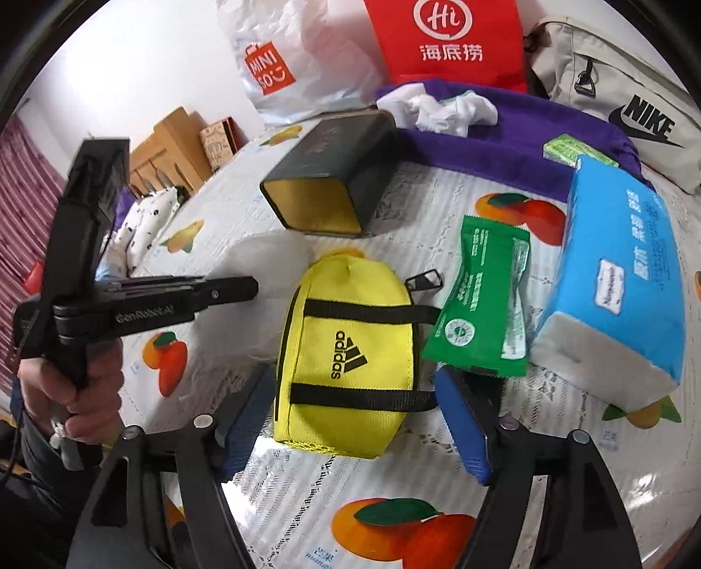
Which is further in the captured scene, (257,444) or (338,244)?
(338,244)

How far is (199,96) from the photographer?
1.891 feet

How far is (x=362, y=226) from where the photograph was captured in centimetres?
20.3

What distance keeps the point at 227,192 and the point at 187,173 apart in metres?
0.678

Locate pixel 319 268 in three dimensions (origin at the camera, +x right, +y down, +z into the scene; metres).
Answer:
(-0.022, -0.017, 0.160)

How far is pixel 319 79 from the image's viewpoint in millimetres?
318

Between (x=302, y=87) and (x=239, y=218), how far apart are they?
0.253m

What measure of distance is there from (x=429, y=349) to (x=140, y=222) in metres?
1.371

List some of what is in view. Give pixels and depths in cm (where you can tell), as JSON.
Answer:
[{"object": "Miniso bag", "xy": [298, 65]}, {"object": "Nike bag", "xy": [635, 109]}, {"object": "green packet", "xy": [482, 306], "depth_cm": 14.3}, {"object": "blue tissue pack", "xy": [621, 272]}, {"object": "red bag", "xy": [446, 39]}, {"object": "mesh bag", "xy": [272, 258]}]

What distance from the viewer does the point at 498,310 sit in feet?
0.454

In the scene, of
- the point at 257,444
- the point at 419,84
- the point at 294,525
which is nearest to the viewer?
the point at 294,525

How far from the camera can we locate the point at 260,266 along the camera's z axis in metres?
0.197

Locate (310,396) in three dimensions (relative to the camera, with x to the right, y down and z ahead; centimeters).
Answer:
(-2.3, 4.9, 12.5)

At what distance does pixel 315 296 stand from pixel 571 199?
7.52 inches

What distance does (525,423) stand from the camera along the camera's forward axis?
110 mm

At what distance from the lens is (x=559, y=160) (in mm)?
181

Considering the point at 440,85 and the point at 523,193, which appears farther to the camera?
the point at 440,85

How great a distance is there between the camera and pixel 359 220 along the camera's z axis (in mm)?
196
